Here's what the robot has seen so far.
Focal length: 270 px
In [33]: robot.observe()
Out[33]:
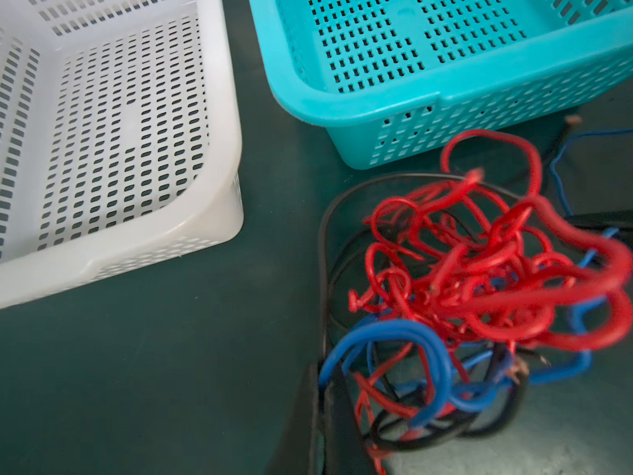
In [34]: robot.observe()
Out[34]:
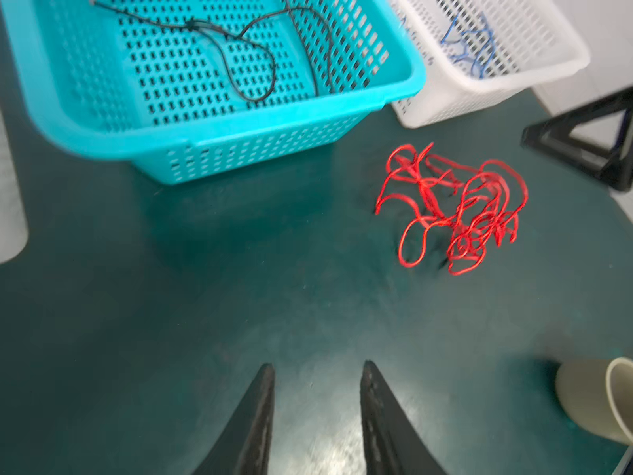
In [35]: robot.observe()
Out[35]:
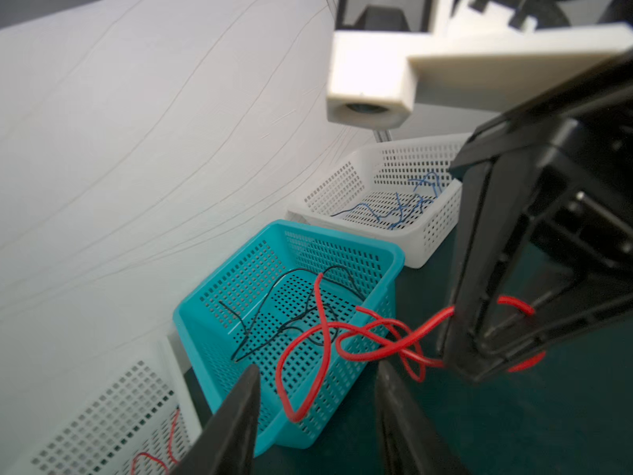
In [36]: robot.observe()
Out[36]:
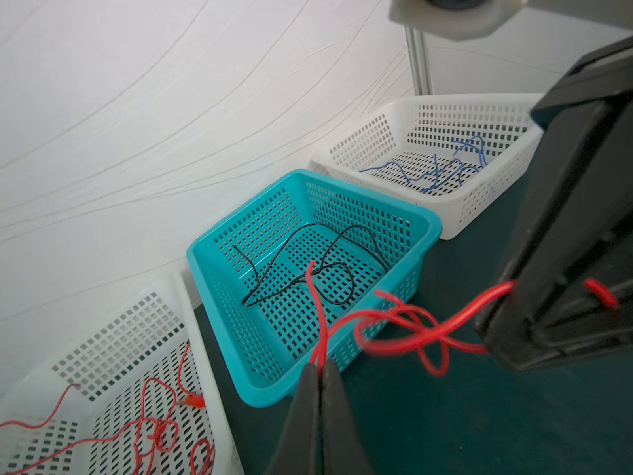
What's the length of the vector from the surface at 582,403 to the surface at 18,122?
~0.661 meters
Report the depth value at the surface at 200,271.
~0.402 meters
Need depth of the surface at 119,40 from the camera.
~0.354 meters
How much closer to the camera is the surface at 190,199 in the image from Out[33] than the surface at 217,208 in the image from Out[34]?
0.144 meters
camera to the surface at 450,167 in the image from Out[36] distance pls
~0.514 meters
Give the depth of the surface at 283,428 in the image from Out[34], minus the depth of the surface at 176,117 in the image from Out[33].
-0.043 meters
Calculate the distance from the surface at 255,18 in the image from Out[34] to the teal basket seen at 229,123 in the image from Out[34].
~0.261 meters
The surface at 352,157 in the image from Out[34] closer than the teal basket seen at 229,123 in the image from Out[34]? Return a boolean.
false
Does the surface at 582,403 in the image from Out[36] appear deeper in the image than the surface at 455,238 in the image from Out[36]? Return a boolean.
false
